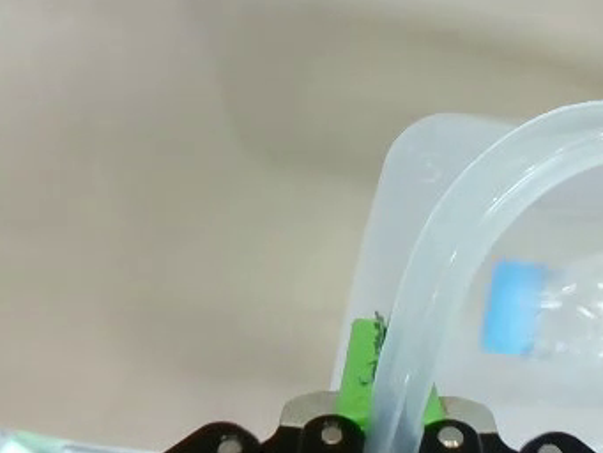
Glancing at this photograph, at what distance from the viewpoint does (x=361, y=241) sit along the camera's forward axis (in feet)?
1.183

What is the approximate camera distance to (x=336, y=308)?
0.378 meters

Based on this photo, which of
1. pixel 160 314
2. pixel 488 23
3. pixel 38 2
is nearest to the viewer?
pixel 38 2

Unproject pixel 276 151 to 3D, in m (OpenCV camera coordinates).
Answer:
(-0.013, -0.039, 0.336)

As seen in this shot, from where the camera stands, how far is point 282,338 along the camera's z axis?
0.380m

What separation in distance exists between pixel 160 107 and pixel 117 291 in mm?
109

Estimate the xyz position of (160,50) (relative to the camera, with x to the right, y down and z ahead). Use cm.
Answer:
(-7.2, -8.7, 30.8)

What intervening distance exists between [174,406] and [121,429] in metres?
0.041

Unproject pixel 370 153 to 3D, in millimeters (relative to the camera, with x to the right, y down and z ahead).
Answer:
(37, -39, 342)

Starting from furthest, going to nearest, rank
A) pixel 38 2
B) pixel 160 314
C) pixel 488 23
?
pixel 160 314, pixel 488 23, pixel 38 2

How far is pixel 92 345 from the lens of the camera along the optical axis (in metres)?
0.367

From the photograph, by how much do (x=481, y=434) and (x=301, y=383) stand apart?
0.293 m

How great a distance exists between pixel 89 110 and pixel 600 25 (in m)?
0.286

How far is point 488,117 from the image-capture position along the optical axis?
0.342m

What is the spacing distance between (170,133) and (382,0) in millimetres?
128

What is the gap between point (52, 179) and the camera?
325 mm

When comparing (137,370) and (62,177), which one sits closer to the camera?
(62,177)

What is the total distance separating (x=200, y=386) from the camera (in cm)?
38.7

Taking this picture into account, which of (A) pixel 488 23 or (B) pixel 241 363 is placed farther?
(B) pixel 241 363

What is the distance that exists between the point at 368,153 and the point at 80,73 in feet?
0.516

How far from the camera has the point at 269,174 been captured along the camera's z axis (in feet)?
1.115

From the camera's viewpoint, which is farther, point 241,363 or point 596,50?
point 241,363

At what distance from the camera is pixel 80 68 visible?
0.305 m
